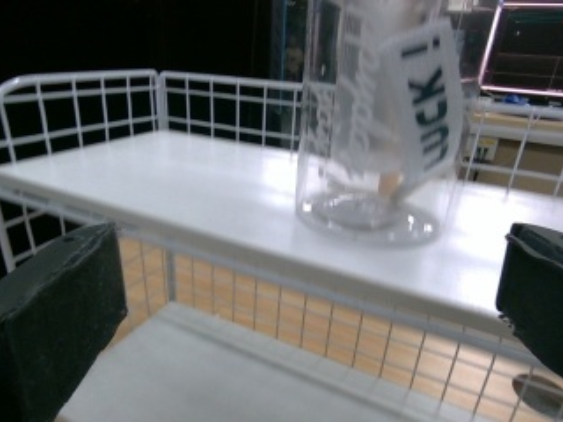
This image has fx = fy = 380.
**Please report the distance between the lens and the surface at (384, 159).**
7.0 inches

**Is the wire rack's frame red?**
No, it's white.

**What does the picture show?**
A clear container with a paper label inside stands on the upper shelf of a white wire rack, between two dark gripper fingers.

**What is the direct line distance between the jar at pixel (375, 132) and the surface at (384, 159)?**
0.5 inches

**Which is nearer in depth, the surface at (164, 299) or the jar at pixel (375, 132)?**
the jar at pixel (375, 132)

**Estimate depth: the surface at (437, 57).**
6.3 inches

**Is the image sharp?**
No, it's somewhat blurry.

